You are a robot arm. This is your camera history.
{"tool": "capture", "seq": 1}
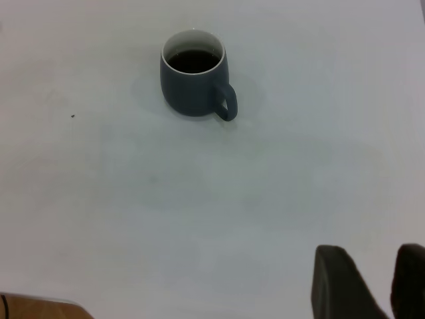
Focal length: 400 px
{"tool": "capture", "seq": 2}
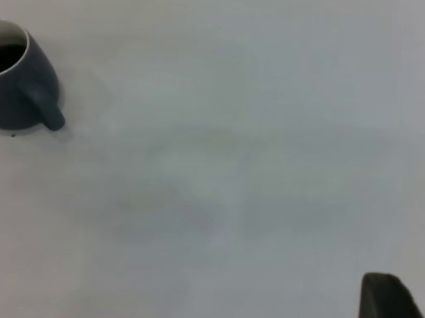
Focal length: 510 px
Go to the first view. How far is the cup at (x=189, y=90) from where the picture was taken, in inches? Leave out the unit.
20.2
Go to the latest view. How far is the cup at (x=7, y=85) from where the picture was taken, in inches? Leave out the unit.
19.9
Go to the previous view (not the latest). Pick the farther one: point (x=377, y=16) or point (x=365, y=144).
point (x=377, y=16)
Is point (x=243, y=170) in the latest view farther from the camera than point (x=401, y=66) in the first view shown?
Nope.
